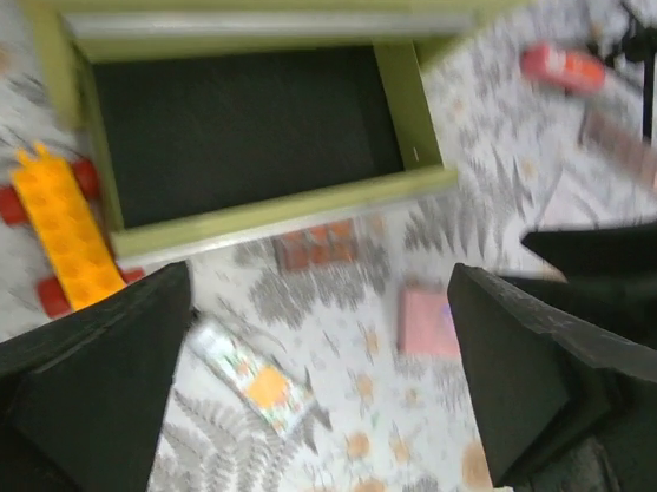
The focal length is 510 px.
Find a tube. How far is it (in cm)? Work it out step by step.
Pixel: (251, 372)
Opposite edges: (232, 390), (261, 355)
Size in pixels = √((261 - 232)² + (390 - 355)²) = 45 px
True size ≈ 3.0 cm
Distance from the camera = focal length × true size / size in pixels = 510 × 3.0 / 45 = 34.0 cm
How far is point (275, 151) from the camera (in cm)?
38.6
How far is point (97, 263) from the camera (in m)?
0.312
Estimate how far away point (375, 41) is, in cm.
41.2
